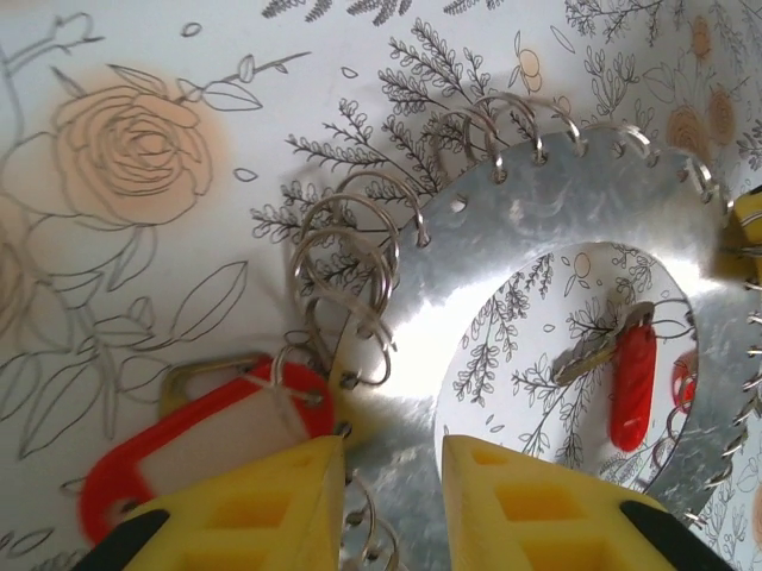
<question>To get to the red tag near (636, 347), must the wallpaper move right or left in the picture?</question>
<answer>Right.</answer>
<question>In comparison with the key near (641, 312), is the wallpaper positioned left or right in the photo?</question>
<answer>Left.</answer>
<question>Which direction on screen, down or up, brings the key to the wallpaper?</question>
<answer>Up.</answer>
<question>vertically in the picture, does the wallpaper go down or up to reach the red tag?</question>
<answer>Down.</answer>
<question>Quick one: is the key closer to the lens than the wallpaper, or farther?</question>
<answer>Farther.</answer>
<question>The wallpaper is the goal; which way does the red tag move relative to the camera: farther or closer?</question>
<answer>Closer.</answer>
